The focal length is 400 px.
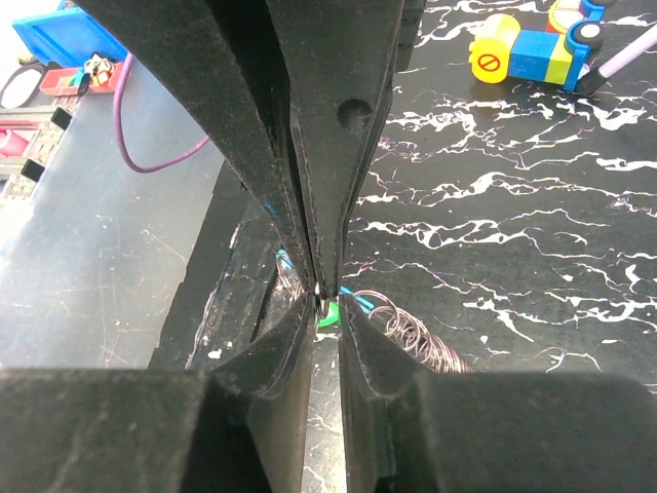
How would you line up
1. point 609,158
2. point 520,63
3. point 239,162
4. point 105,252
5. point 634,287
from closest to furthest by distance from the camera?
point 239,162
point 634,287
point 609,158
point 520,63
point 105,252

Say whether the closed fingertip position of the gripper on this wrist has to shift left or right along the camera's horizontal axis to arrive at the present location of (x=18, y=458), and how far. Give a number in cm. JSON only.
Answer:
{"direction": "left", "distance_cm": 2.1}

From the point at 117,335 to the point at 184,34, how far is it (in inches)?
20.07

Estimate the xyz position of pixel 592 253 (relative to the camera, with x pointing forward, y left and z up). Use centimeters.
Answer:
(35.2, -23.3, -0.2)

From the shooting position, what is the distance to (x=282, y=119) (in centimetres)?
9.1

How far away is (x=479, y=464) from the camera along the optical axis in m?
0.030

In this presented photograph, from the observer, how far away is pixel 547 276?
0.358 meters

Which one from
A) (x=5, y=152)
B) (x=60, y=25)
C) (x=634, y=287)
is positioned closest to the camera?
(x=634, y=287)

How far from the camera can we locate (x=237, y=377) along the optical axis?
0.244 ft

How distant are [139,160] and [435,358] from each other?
51.6cm

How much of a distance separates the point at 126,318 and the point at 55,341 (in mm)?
117

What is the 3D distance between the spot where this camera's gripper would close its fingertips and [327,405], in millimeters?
262

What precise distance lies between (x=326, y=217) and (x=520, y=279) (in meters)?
0.307

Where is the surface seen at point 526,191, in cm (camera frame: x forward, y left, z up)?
(39.3, -19.4, 5.8)

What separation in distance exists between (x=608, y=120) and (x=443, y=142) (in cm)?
15.8

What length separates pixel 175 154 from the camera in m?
0.590

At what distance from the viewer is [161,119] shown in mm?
630

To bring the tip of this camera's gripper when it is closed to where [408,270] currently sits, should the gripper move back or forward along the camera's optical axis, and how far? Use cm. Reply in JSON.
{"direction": "forward", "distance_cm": 25.4}

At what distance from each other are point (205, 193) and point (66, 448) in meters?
0.536

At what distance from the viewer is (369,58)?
0.243ft

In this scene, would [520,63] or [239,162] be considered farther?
[520,63]

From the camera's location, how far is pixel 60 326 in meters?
0.536

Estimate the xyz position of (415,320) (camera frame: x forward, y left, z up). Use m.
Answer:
(0.381, -0.082, -0.067)

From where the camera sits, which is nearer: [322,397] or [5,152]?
[322,397]

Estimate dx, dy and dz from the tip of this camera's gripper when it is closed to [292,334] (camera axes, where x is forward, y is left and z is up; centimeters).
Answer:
(-4.5, 0.8, -0.2)

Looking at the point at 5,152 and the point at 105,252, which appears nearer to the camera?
the point at 105,252

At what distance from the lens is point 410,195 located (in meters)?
0.434
